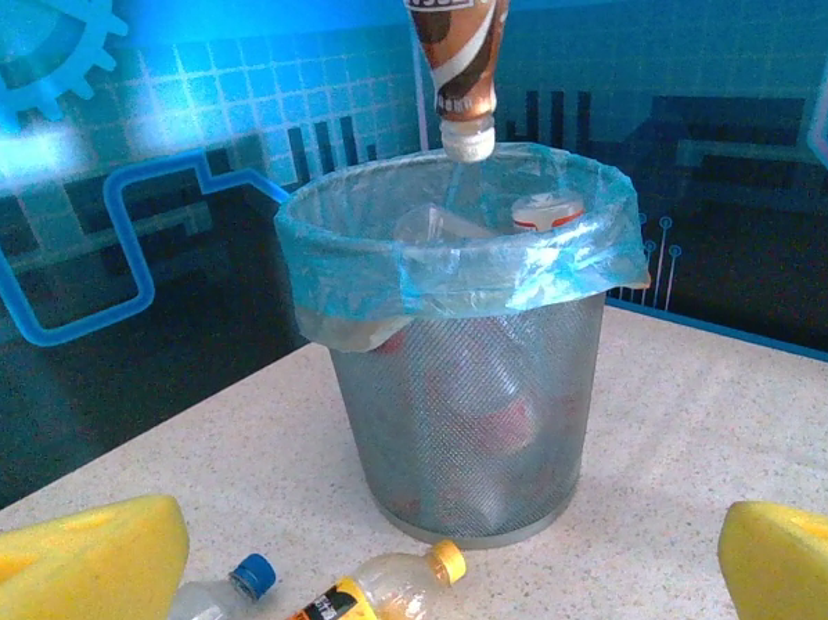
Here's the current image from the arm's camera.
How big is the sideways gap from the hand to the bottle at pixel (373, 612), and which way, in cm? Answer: 5.0 cm left
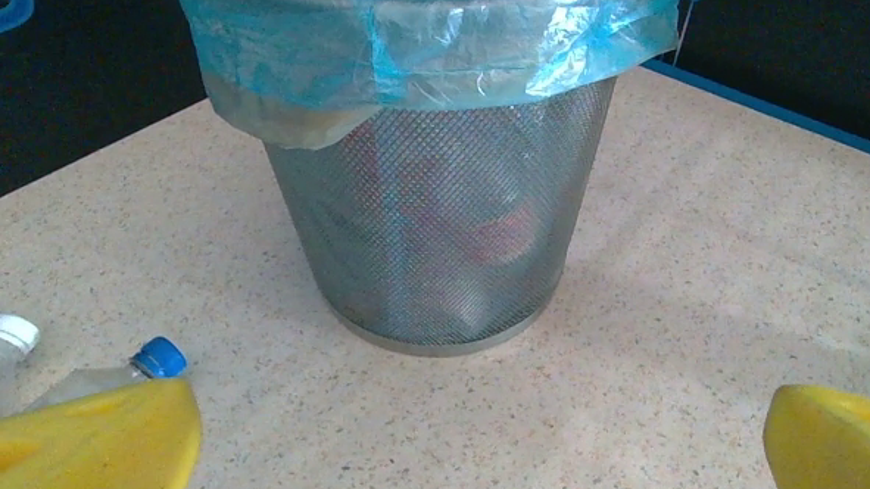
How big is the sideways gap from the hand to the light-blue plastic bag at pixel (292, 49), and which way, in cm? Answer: 7.7 cm left
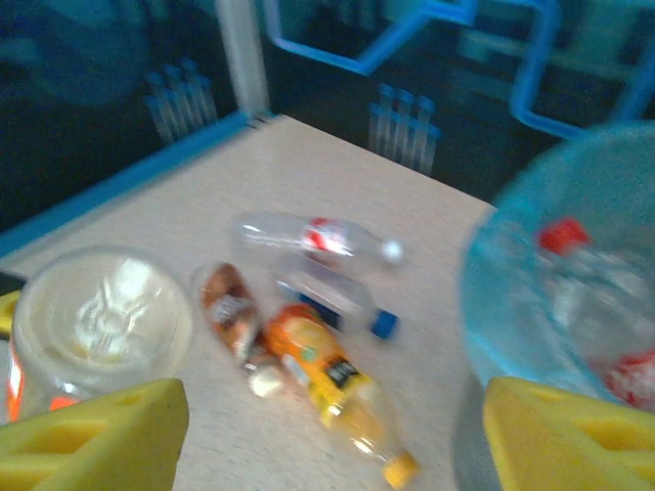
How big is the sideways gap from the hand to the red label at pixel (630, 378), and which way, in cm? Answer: 16.2 cm right
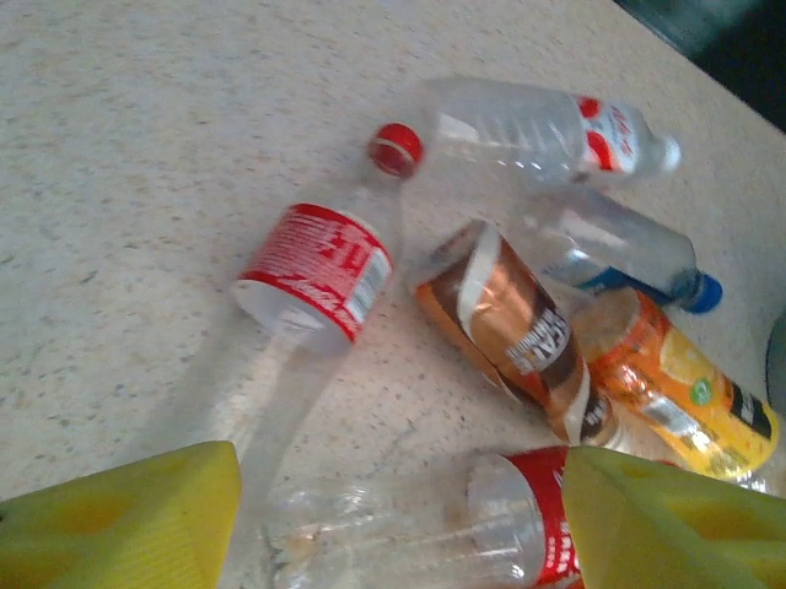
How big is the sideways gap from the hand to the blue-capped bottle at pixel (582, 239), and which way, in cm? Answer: 11.0 cm right
